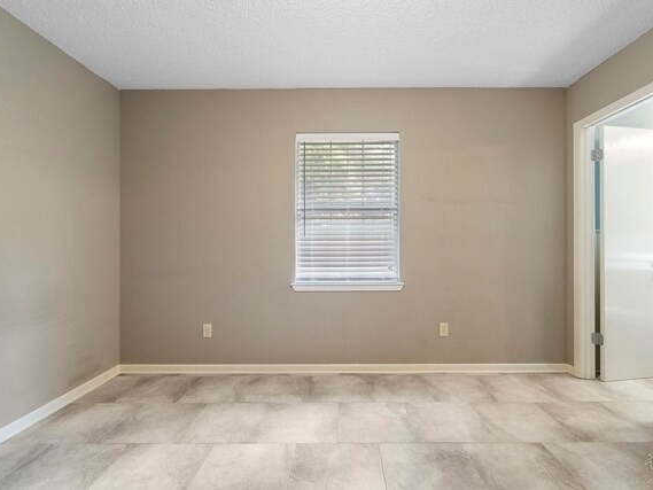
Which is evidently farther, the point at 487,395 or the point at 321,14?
the point at 487,395

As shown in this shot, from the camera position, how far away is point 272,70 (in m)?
2.96

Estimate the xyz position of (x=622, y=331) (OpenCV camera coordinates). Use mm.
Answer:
(2495, 724, 2944)

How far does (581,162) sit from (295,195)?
249 cm

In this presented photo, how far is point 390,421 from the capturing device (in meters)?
2.34

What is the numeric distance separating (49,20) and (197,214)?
1.60 m

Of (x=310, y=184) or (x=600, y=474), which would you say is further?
(x=310, y=184)

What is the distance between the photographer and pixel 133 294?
3.37 m

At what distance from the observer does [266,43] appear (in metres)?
2.55

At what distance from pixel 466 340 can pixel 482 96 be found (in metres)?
2.20

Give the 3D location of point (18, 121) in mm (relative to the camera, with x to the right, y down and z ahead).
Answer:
(-1928, -780, 2365)

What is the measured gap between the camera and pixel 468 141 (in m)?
3.22

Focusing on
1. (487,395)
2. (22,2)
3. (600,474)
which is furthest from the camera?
(487,395)

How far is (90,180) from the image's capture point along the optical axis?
3.01m

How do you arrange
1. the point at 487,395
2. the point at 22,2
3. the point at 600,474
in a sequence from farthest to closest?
the point at 487,395 → the point at 22,2 → the point at 600,474

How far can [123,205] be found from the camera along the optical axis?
11.0 ft

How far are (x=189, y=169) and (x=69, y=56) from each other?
113 centimetres

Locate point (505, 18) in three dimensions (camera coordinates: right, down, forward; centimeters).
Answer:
(113, -143, 224)

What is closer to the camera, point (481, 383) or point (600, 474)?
point (600, 474)

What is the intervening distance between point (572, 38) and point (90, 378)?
14.5 ft

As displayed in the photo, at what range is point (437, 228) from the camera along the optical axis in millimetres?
3232

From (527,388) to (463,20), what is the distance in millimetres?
2742

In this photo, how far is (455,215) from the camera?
3.23 m
